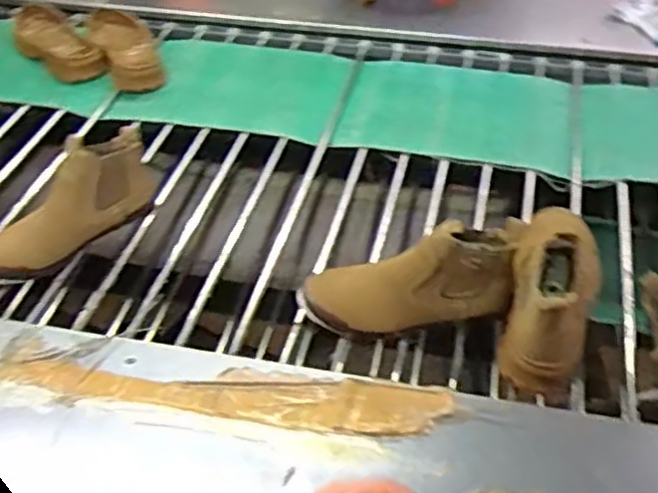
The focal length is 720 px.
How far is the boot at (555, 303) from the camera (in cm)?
91.3
